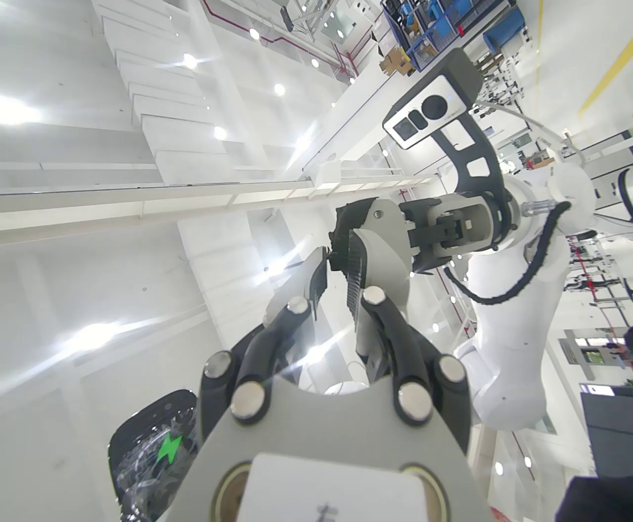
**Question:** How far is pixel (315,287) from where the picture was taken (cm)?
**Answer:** Looks like 11.0 cm.

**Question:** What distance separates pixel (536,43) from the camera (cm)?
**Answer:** The depth is 330.0 cm.

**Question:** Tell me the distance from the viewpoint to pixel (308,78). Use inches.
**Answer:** I'd estimate 241.3 in.

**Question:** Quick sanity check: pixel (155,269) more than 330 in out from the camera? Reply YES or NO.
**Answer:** NO.

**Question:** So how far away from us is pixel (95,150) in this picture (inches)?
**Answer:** Pixel (95,150) sits about 140.4 in away.

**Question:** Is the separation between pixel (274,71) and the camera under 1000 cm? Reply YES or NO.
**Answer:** YES.

